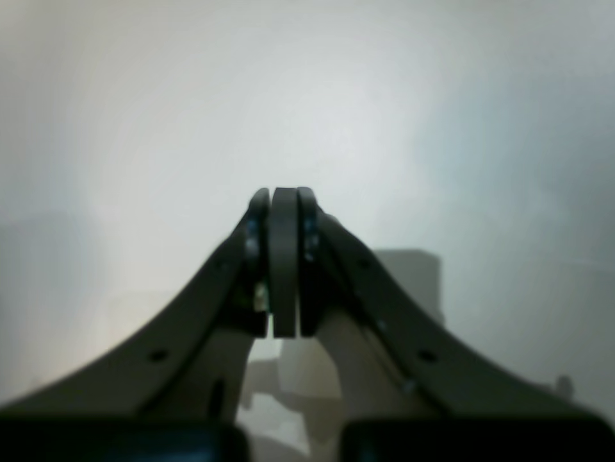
Depth estimate for the surface at 254,119, please. -> about 16.2 cm
Q: distance between the surface at 130,272 and the surface at 176,262? -> about 2.6 cm
Not the pixel distance, the real one: how far is the surface at 5,94 from the surface at 254,119? -> about 13.3 cm
How far away does the surface at 176,262 sit from the point where this was shot? -> about 17.3 cm
For this photo, is the surface at 5,94 or the surface at 429,345 closer to the camera? -> the surface at 429,345
I want to know how far the surface at 130,272 is from the camera. -> about 17.7 cm
What's the distance from my viewpoint to the surface at 54,115? -> about 17.8 cm
Find the distance between the surface at 195,24 and the camera. -> about 16.3 cm
